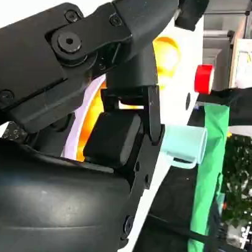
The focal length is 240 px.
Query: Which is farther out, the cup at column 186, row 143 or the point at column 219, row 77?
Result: point at column 219, row 77
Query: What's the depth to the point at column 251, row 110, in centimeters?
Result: 137.9
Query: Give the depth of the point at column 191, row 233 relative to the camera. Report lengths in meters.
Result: 0.813
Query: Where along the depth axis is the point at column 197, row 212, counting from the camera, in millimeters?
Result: 871
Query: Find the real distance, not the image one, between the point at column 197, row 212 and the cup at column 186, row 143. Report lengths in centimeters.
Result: 48.3
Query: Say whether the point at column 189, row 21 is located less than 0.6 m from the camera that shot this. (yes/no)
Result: yes
